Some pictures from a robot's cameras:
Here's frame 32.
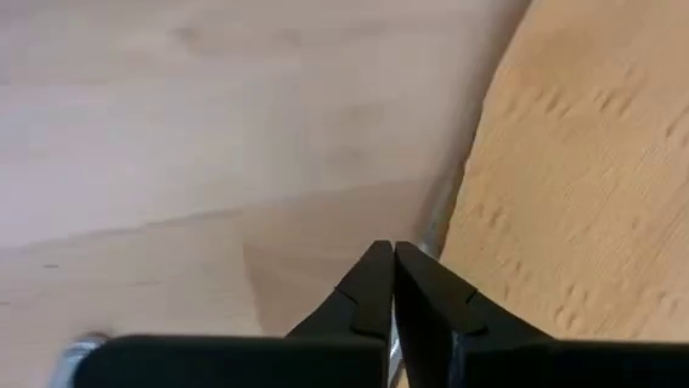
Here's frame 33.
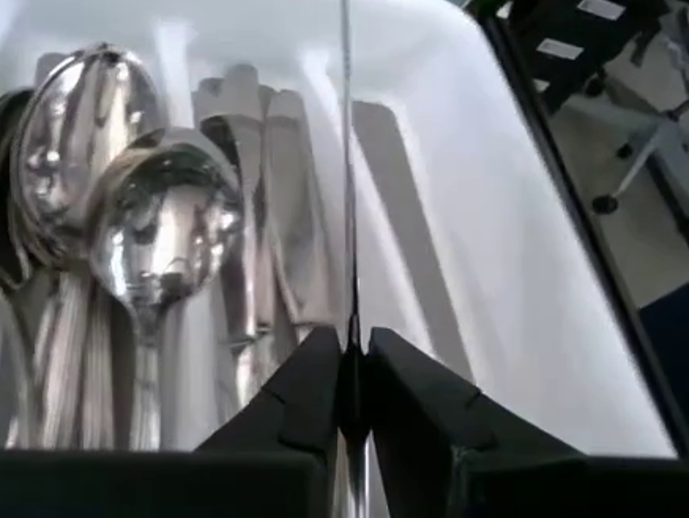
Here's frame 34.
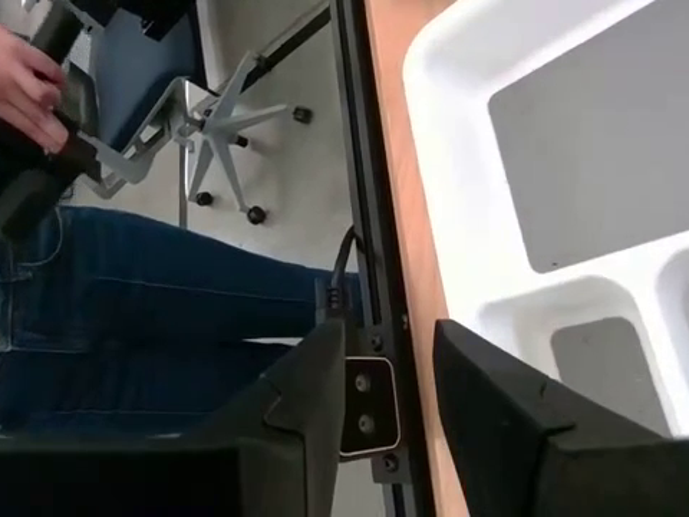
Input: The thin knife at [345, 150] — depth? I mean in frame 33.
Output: 191 millimetres
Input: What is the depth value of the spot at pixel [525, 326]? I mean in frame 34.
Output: 182 millimetres
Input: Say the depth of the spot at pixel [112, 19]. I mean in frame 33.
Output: 182 millimetres
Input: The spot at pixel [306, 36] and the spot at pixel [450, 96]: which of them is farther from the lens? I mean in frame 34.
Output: the spot at pixel [306, 36]
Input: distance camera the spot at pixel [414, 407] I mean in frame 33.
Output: 73 millimetres
